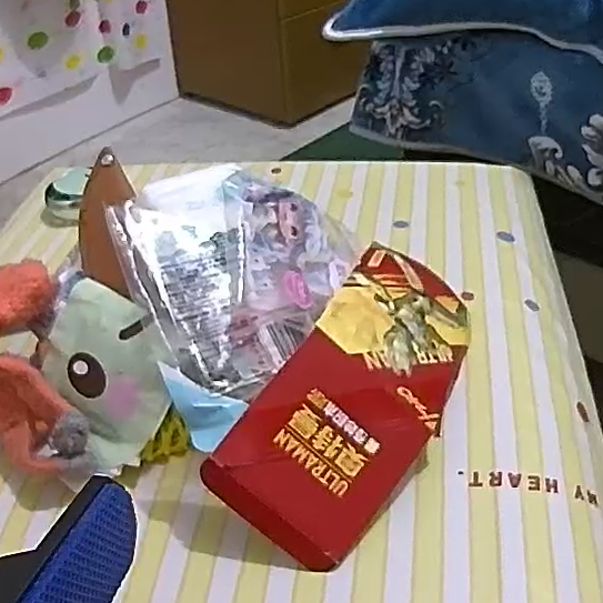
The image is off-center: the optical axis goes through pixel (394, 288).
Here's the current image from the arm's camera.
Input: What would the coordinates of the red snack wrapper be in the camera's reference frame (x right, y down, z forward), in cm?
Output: (-4.0, 7.1, 31.0)
